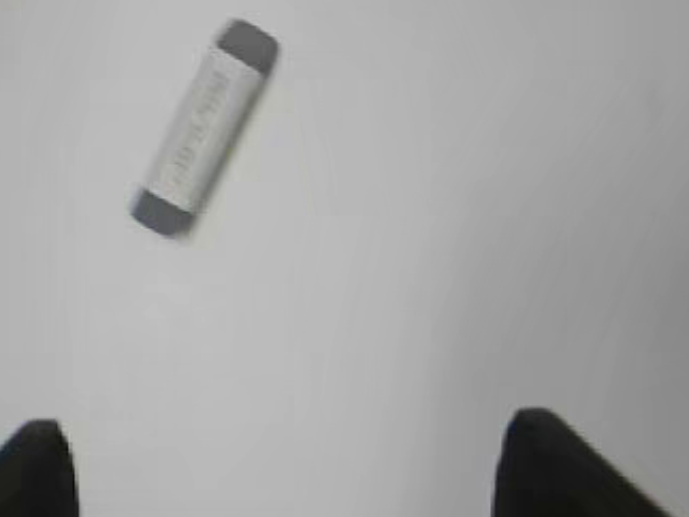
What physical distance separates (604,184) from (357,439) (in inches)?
3.97

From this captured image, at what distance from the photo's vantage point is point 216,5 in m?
0.30

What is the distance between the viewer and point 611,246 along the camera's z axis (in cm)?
29.8

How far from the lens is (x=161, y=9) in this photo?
305 millimetres

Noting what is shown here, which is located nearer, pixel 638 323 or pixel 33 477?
pixel 33 477

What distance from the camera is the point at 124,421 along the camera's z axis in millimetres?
309

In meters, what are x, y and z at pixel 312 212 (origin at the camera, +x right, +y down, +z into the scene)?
(-0.009, -0.013, 0.304)

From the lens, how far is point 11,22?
1.011 feet

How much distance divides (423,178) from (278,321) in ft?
0.19

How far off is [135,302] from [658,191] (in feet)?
0.50

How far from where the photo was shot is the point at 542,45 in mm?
298

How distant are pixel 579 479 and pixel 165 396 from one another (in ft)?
0.73

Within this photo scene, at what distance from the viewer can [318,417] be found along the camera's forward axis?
0.30 meters

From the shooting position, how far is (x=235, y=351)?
0.31 meters

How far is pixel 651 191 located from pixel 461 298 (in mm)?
60

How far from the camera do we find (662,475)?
11.76 inches

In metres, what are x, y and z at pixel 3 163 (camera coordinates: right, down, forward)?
(-0.102, -0.028, 0.309)

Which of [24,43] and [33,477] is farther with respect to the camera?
[24,43]

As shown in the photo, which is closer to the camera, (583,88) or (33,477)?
(33,477)

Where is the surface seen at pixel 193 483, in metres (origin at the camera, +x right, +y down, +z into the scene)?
(-0.045, 0.067, 0.308)
